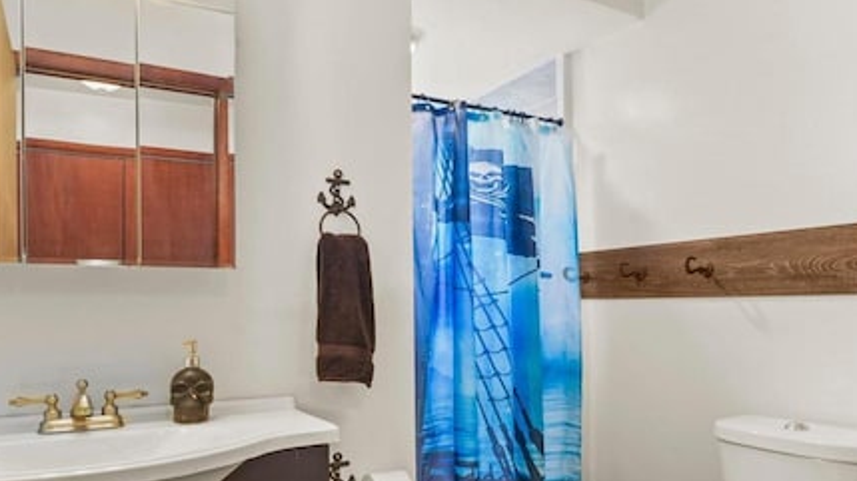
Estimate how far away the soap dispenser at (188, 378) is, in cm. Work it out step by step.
Opposite edges: (190, 340), (190, 424)
True size ≈ 19.6 cm
Size in the image = 424 - 340 = 84 px
Focal length ≈ 670 px
Depth = focal length · true size / size in the image = 670 · 19.6 / 84 = 156.3 cm
